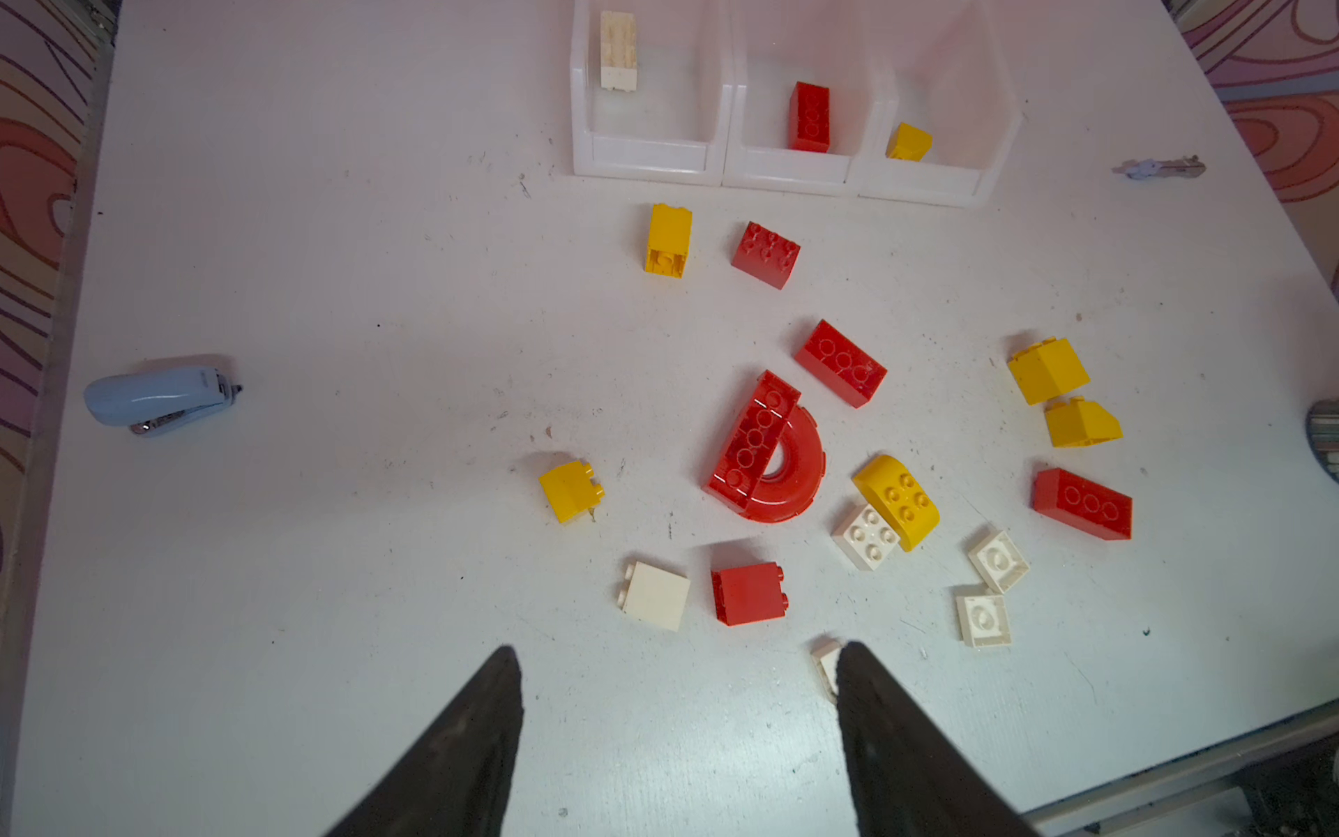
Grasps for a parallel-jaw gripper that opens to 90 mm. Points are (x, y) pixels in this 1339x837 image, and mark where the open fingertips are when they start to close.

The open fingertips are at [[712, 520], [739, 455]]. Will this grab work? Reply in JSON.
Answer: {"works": false, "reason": "finger_hits_object"}

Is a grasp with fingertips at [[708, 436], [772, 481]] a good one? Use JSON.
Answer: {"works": true}

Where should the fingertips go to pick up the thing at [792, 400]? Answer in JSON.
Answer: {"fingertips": [[716, 423], [778, 462]]}

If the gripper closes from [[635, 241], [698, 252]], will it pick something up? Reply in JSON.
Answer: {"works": true}

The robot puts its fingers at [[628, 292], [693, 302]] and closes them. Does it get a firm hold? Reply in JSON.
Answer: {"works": false, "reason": "misses"}

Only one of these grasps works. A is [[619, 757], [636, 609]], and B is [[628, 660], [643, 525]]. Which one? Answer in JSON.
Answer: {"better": "B", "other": "finger_hits_object"}

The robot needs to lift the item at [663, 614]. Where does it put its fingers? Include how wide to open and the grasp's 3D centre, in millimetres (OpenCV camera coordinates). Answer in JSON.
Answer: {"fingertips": [[640, 637], [663, 552]], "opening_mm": 52, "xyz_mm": [-14, 115, 316]}

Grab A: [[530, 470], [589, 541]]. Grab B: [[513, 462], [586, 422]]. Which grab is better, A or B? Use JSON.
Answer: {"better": "A", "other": "misses"}

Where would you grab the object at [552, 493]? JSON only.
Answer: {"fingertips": [[538, 514], [611, 472]]}

